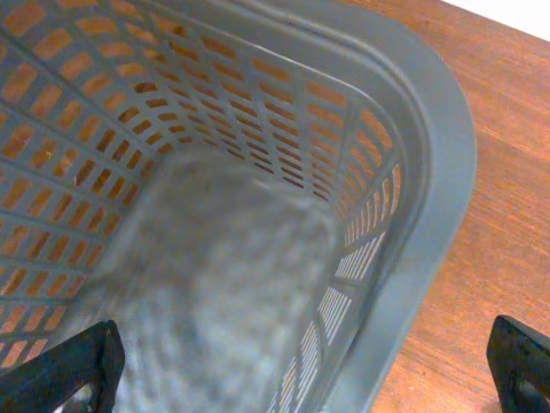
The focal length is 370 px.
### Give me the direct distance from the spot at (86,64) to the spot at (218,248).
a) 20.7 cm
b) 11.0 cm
a

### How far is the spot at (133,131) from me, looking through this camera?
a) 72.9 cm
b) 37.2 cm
b

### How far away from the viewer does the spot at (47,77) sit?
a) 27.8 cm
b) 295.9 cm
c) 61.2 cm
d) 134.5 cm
a

